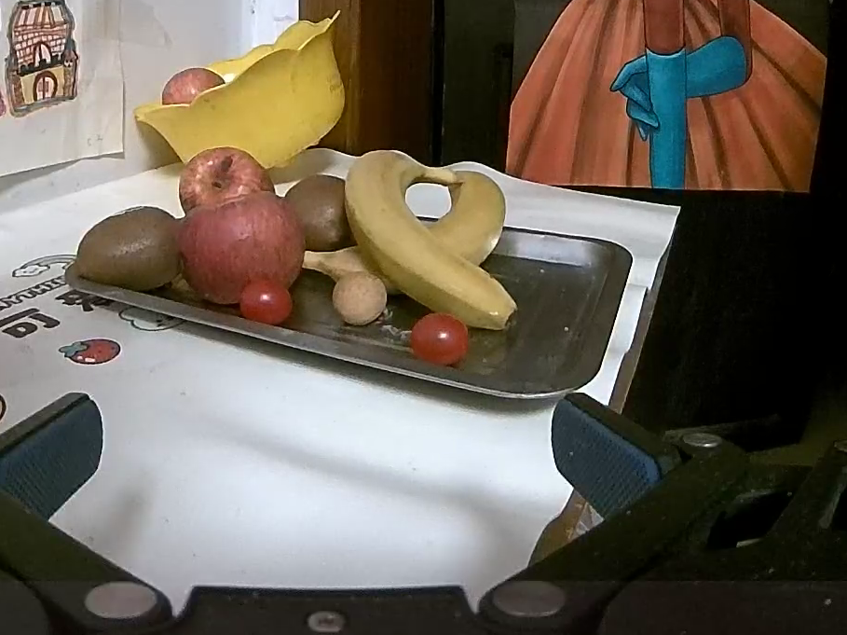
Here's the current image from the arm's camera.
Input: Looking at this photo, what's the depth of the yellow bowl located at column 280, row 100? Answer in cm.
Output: about 58.4 centimeters
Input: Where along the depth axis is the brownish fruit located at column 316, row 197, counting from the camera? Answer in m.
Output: about 0.435 meters
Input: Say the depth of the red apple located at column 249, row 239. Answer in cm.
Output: about 35.6 centimeters
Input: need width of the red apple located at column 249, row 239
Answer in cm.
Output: about 4.4 centimeters
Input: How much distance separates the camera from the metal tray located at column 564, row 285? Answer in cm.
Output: about 38.8 centimeters
